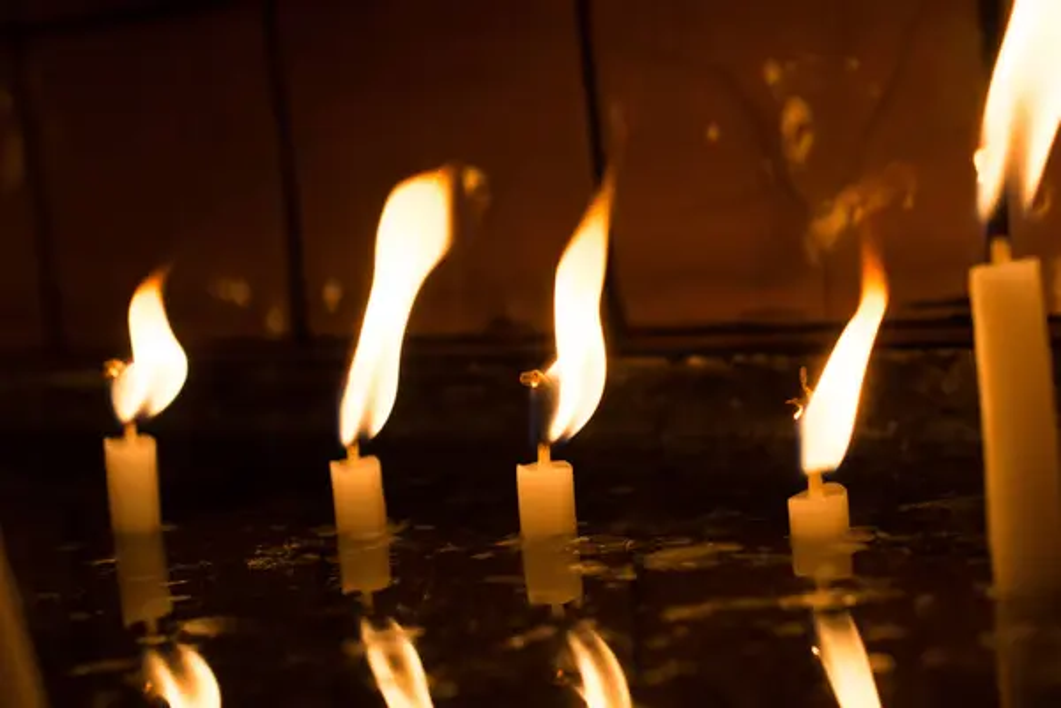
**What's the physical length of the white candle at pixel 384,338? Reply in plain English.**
Probably 2.6 inches.

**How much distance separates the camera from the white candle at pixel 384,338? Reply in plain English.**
16.0 inches or so.

